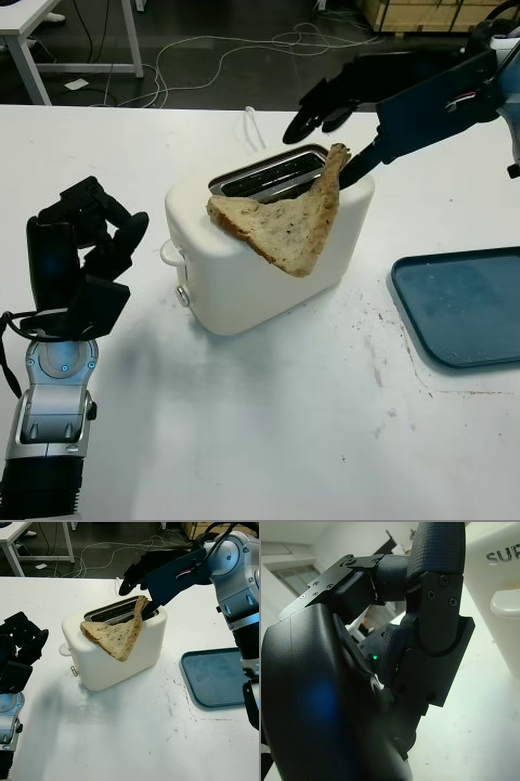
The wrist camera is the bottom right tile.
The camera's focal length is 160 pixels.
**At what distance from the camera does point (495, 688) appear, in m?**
0.181

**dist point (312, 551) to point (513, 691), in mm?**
4254

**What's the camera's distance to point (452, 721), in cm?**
18.6

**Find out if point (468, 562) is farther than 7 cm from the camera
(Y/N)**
Y

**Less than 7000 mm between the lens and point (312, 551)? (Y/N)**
Y

